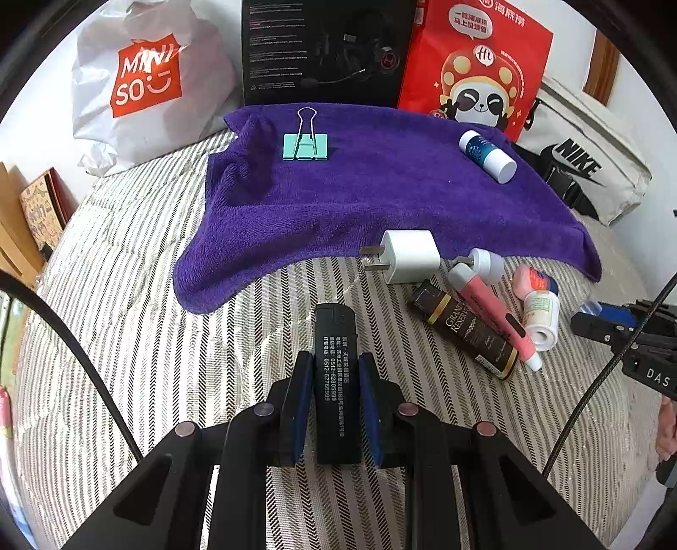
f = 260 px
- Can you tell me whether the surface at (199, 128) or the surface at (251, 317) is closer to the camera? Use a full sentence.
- Of the surface at (199, 128) and the surface at (251, 317), the one in front from the camera's view is the surface at (251, 317).
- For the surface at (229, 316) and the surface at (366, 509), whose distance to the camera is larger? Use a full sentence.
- Measured from the camera, the farther of the surface at (229, 316) and the surface at (366, 509) is the surface at (229, 316).
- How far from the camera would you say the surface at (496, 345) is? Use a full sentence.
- The camera sees the surface at (496, 345) at a depth of 0.128 meters.
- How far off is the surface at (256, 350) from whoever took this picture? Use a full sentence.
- The camera sees the surface at (256, 350) at a depth of 0.129 meters.
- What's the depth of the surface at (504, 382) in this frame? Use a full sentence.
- Seen from the camera, the surface at (504, 382) lies at a depth of 0.125 meters.
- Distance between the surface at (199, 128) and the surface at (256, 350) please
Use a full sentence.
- The distance from the surface at (199, 128) to the surface at (256, 350) is 0.283 meters.
